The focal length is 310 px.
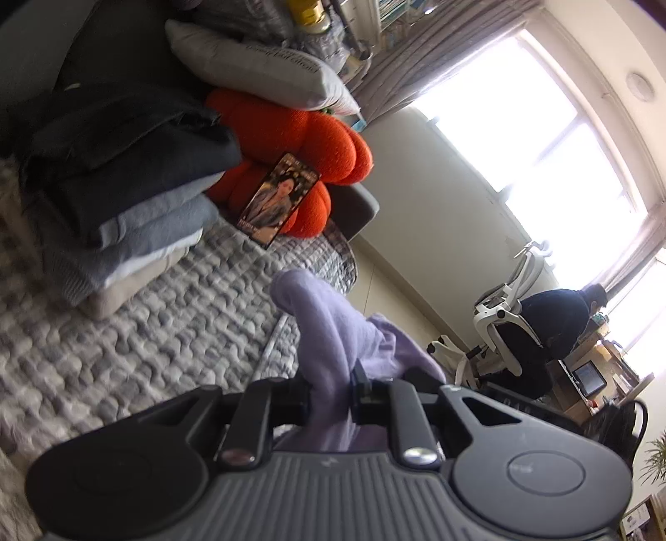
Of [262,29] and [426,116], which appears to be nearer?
[262,29]

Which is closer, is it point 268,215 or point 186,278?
point 186,278

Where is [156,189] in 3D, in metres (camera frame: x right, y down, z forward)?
(-0.126, -0.076, 0.195)

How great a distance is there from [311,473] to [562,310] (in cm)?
204.6

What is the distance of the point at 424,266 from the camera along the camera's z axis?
223.8 centimetres

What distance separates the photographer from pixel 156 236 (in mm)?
228

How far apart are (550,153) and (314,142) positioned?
7.520ft

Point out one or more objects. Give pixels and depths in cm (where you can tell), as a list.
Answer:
- office chair [512,321]: 152.5 cm
- grey patterned quilt [167,333]: 27.4 cm
- lilac garment [329,329]

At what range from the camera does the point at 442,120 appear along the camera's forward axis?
1898 mm

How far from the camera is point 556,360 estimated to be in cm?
155.7

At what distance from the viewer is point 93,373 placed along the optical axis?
0.623 ft

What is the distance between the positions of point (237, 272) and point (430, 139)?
6.731 ft

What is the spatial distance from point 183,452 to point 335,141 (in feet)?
1.69

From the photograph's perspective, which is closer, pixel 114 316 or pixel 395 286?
pixel 114 316

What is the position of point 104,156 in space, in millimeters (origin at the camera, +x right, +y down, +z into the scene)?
(-159, -97, 163)

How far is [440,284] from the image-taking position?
2.25 metres

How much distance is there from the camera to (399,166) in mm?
2048

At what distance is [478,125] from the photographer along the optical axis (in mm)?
1842
